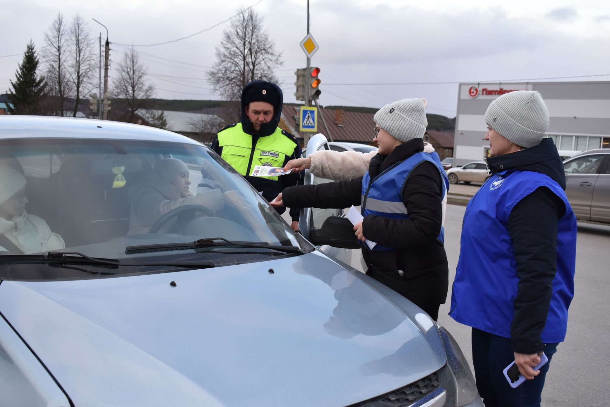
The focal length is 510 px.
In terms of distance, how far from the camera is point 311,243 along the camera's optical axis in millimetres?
2658

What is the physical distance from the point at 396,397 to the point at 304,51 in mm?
11900

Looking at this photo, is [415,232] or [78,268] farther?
[415,232]

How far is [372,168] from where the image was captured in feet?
8.82

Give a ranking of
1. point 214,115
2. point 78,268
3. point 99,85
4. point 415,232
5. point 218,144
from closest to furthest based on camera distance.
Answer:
1. point 78,268
2. point 415,232
3. point 218,144
4. point 99,85
5. point 214,115

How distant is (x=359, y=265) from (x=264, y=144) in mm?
3078

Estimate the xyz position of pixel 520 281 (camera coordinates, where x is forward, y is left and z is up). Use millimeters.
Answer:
(1915, -816, -296)

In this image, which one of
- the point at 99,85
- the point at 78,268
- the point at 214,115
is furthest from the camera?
the point at 214,115

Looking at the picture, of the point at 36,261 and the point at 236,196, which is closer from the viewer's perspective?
the point at 36,261

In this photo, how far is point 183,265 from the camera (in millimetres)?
1990

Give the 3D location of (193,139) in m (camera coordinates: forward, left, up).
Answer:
(3.06, 0.67, 0.38)

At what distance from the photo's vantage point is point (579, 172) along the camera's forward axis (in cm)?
1063

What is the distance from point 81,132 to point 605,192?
33.9 ft

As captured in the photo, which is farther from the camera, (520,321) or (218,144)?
(218,144)

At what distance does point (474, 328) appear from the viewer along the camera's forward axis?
224cm

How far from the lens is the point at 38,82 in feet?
195

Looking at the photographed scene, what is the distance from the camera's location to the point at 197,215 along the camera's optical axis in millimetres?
2420

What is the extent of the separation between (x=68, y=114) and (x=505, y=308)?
2439 inches

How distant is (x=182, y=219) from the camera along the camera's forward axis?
7.72ft

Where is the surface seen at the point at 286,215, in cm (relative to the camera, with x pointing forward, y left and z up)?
(1052, 38, -24)

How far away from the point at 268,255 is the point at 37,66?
231ft

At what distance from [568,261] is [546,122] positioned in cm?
58

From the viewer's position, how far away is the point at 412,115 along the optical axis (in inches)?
102
